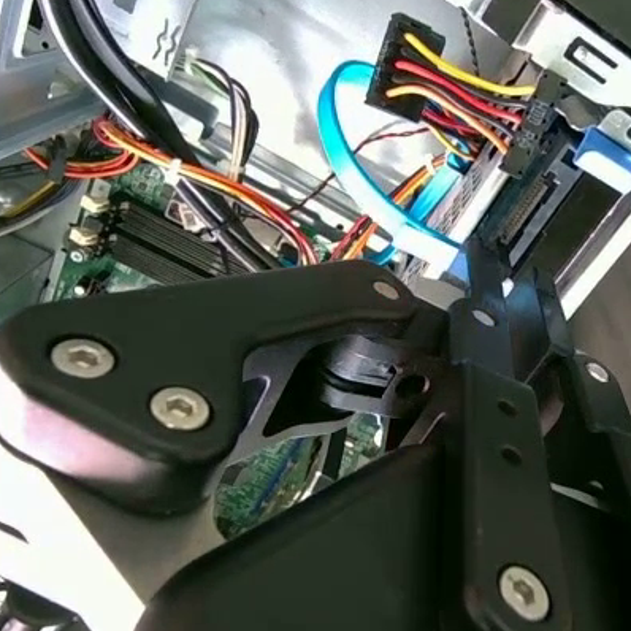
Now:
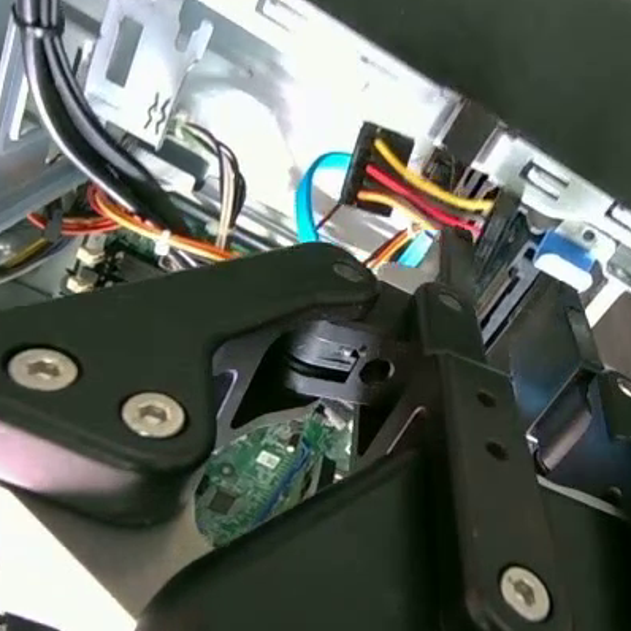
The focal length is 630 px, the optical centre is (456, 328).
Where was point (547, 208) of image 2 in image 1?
[594, 94]
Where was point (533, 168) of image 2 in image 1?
[580, 47]
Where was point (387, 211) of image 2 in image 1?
[419, 106]
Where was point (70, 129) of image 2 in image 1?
[78, 37]
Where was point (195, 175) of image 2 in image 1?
[204, 121]
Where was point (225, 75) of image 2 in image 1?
[235, 14]
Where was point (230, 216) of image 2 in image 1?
[242, 155]
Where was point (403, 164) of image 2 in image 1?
[436, 54]
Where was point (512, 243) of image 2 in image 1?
[549, 149]
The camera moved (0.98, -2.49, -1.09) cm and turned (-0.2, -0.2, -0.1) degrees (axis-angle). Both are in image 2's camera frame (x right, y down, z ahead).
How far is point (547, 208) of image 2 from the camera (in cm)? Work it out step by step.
Match in image 1: (594, 94)
Lens distortion: small
With the camera's turn undone = (594, 94) rotated by (0.2, 0.2, 0.1) degrees = (597, 92)
Shift in y = 92 − 208 = -116 px
Pixels from centre = 92 − 328 = -236 px
Depth = (focal length × move down − pixels from centre × move ahead) ÷ shift = (630 × (-2.49) − (-236) × (-1.09)) ÷ (-116) = (-1568.7 − 257.24) ÷ (-116) = -1825.94 ÷ (-116) = 15.7 cm
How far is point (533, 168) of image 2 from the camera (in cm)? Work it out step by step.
Match in image 1: (580, 47)
Lens distortion: small
With the camera's turn undone = (580, 47) rotated by (0.2, 0.2, 0.1) degrees = (583, 44)
Shift in y = 44 − 168 = -124 px
Pixels from centre = 44 − 328 = -284 px
Depth = (focal length × move down − pixels from centre × move ahead) ÷ shift = (630 × (-2.49) − (-284) × (-1.09)) ÷ (-124) = (-1568.7 − 309.56) ÷ (-124) = -1878.26 ÷ (-124) = 15.1 cm
